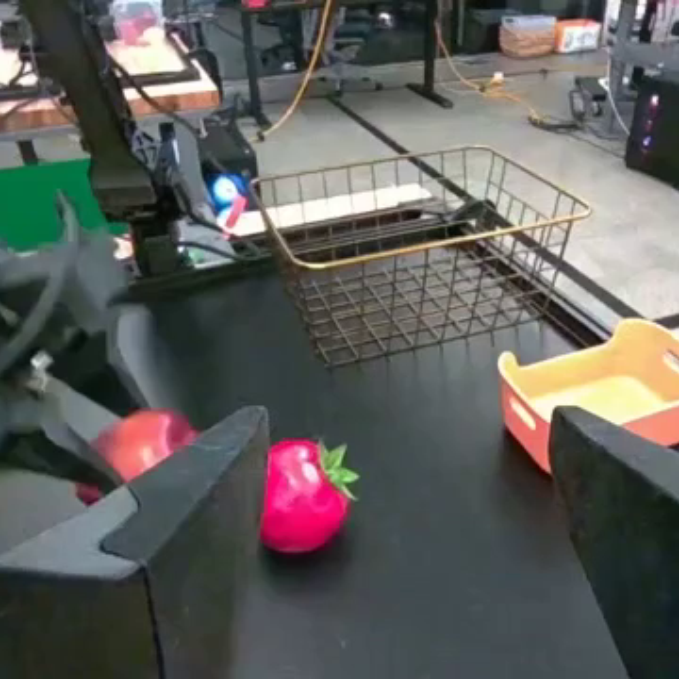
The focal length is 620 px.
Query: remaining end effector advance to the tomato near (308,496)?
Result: 216 millimetres forward.
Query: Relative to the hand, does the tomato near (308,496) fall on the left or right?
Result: From what I can see, left.
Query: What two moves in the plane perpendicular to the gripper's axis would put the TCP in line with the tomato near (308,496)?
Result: Shift 46 millimetres left and 165 millimetres down.
